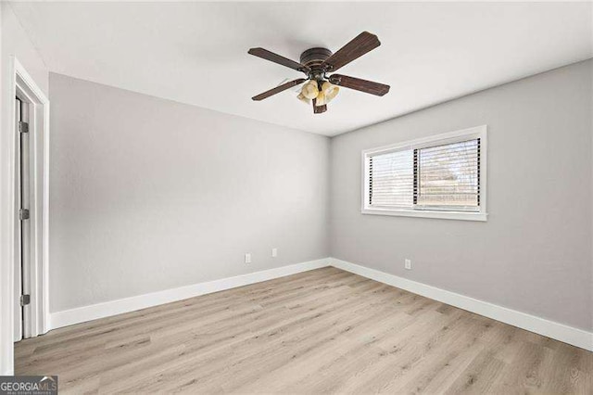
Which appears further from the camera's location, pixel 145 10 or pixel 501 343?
pixel 501 343

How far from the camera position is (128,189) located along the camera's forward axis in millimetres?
2789

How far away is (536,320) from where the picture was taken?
2.34 meters

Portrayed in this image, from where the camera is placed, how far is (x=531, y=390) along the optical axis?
1.65 m

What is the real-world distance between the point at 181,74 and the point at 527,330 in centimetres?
411

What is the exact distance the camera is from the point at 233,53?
207cm

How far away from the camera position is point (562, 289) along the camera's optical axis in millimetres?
2225

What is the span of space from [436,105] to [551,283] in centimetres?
218

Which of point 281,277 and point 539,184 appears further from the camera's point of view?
point 281,277

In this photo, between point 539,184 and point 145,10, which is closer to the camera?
point 145,10

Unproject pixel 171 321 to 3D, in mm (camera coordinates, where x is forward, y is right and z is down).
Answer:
(2564, -1271, 1261)

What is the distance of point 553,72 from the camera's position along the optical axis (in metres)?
2.28

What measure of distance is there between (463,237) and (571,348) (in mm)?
1179

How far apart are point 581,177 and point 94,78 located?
180 inches

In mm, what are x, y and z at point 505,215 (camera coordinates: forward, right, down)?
(2574, 2139, 185)

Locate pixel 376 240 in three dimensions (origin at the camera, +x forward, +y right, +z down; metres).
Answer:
(3.87, 1.23, 0.66)

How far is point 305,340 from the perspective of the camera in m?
2.22

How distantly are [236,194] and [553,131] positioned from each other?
3480 mm

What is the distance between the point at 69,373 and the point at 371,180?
398cm

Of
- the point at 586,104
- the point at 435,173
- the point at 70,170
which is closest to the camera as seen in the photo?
the point at 586,104

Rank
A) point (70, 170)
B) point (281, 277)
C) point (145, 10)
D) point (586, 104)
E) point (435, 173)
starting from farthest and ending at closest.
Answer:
point (281, 277) → point (435, 173) → point (70, 170) → point (586, 104) → point (145, 10)

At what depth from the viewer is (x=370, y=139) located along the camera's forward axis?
3.99m

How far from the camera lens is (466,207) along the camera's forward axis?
9.58ft
